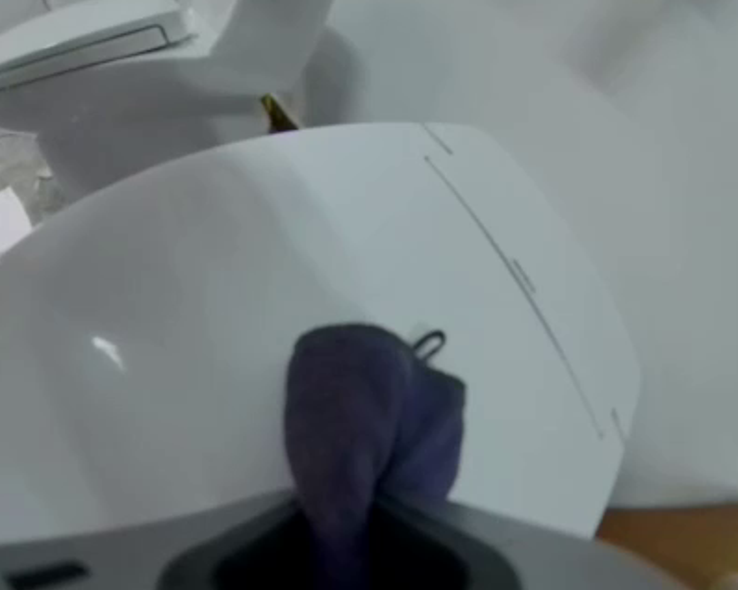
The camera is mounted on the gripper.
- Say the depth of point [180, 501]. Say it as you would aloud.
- three inches
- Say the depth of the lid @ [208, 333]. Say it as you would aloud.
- four inches
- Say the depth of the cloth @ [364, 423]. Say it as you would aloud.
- four inches
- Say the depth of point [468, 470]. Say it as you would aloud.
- five inches
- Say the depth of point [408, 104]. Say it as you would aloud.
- twenty-three inches
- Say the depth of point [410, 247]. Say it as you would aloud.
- seven inches
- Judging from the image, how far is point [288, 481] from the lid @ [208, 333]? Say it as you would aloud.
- three inches
